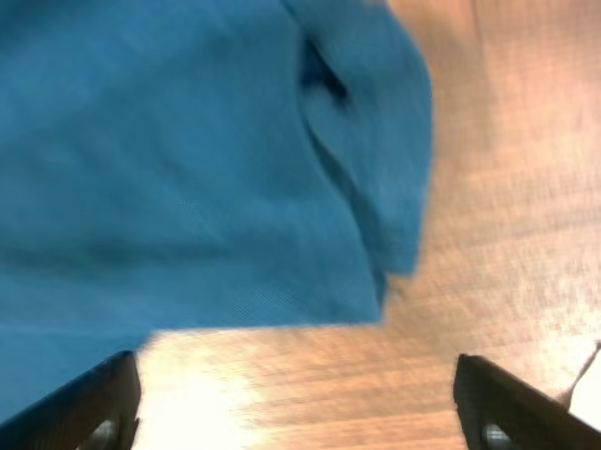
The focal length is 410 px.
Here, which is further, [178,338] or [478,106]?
[178,338]

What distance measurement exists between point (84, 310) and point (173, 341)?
0.041 meters

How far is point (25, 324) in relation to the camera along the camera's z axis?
0.583 ft

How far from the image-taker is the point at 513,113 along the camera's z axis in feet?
0.476

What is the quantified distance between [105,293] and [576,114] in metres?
0.196

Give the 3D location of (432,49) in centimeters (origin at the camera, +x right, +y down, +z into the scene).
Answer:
(4.7, -6.3, 14.4)

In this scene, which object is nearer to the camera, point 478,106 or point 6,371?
point 478,106

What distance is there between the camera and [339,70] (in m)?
0.148

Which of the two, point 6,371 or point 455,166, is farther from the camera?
point 6,371

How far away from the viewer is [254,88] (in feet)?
0.498

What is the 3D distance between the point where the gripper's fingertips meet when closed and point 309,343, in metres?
0.074

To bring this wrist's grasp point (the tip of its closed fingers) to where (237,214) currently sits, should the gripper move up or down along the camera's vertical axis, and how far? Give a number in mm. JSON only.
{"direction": "up", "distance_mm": 39}

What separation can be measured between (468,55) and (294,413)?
0.158 meters

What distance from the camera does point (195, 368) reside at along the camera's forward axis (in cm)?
17.4

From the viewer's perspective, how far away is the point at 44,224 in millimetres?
169

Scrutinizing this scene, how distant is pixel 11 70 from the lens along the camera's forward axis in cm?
15.9

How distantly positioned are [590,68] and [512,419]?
5.15 inches

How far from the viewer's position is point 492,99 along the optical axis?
145mm

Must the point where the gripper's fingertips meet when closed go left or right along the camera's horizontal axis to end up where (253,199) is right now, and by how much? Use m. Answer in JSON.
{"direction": "left", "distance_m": 0.019}

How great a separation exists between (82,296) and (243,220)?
78mm

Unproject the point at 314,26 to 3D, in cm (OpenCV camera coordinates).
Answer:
(0.5, -7.2, 14.6)

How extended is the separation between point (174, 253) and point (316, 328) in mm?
65

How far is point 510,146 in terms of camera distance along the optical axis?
14.7 cm

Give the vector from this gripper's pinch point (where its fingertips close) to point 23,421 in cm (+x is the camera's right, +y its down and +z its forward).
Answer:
(-4.3, -0.5, -3.3)

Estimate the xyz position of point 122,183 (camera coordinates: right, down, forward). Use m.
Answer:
(-0.071, -0.017, 0.163)
